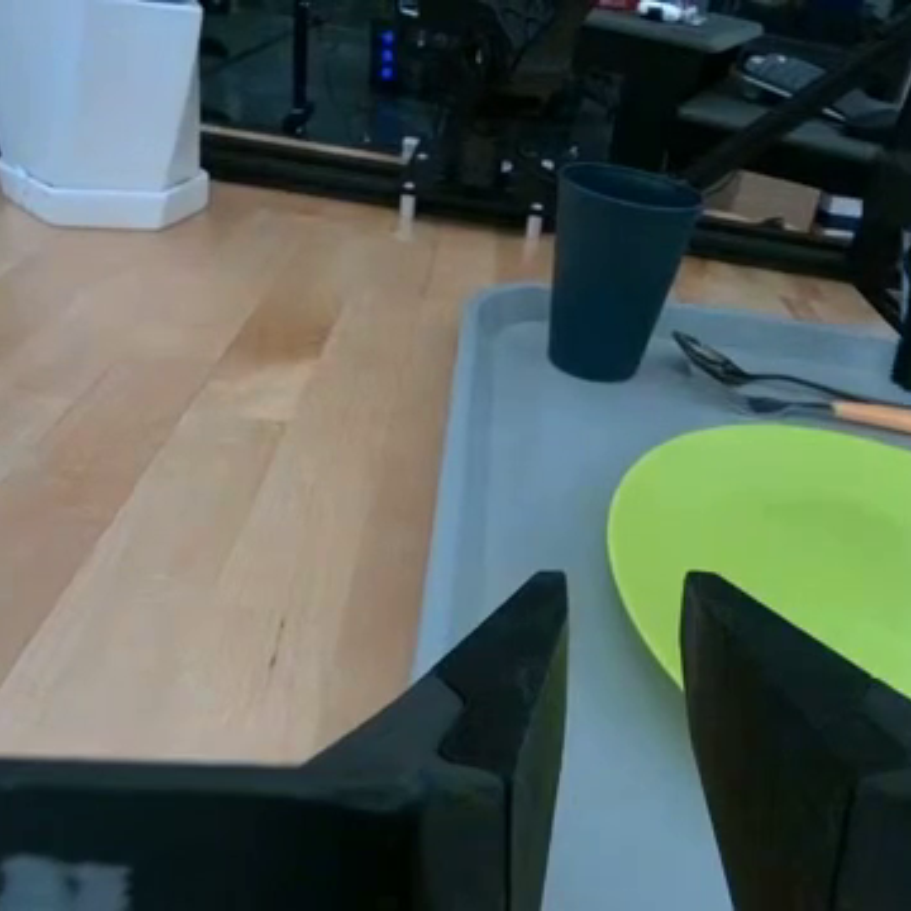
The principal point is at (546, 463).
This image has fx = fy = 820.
Suppose the camera sits at the origin with axes x right, y down, z forward. Where, in centimeters, is the black cup?
4.1, -12.9, 41.9
